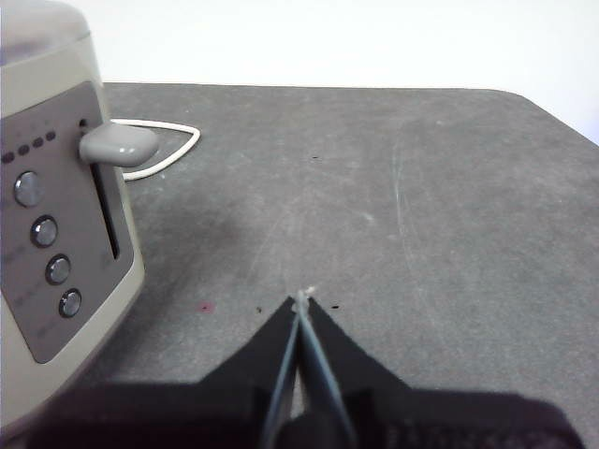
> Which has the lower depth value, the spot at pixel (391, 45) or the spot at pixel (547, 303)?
For the spot at pixel (391, 45) versus the spot at pixel (547, 303), closer to the camera is the spot at pixel (547, 303).
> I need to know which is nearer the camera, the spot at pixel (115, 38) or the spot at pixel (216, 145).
Of the spot at pixel (115, 38) and the spot at pixel (216, 145), the lower depth value goes to the spot at pixel (216, 145).
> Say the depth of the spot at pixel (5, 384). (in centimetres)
Looking through the camera, the spot at pixel (5, 384) is about 17.9 centimetres away.
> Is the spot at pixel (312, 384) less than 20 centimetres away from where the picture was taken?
Yep.
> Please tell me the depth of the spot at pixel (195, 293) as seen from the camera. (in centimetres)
In this image, the depth of the spot at pixel (195, 293) is roughly 30.3 centimetres.
